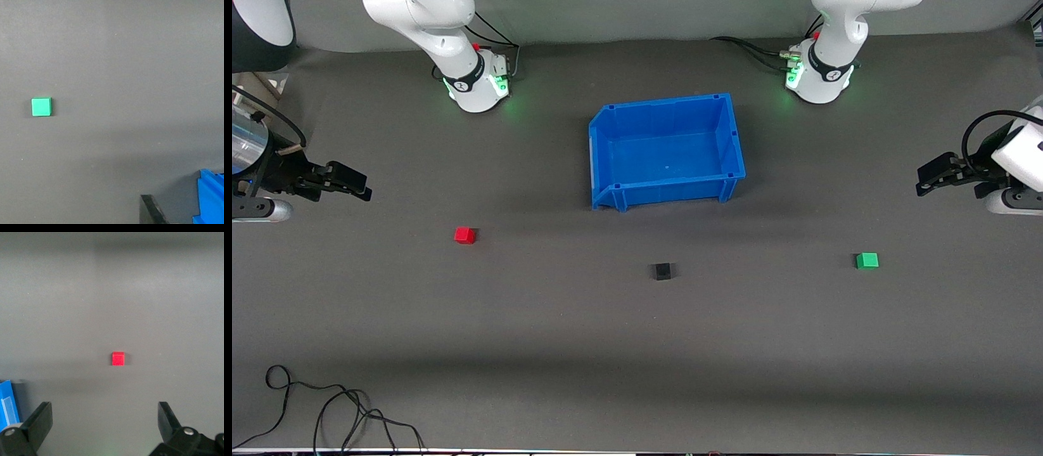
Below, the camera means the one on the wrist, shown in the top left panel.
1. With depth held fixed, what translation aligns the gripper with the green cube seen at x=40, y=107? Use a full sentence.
To line the gripper up with the green cube seen at x=40, y=107, it should move 7.7 cm left and 4.3 cm up.
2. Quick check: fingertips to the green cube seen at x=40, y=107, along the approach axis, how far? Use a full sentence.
Depth-wise, along the approach, the green cube seen at x=40, y=107 lies in front of the fingers by 40.3 cm.
